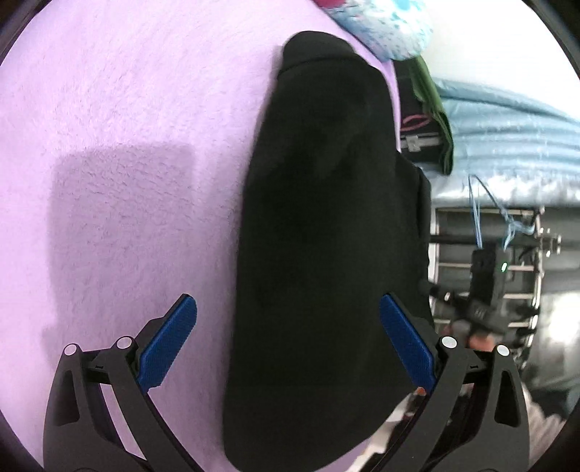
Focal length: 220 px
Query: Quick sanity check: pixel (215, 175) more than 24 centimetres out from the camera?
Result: No.
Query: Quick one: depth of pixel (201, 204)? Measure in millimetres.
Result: 129 millimetres.
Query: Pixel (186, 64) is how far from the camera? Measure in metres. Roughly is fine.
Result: 0.11 metres.
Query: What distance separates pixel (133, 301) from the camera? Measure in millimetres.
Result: 94 millimetres.
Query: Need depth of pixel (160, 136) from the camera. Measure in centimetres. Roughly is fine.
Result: 10 centimetres.
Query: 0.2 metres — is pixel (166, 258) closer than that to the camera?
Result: Yes.
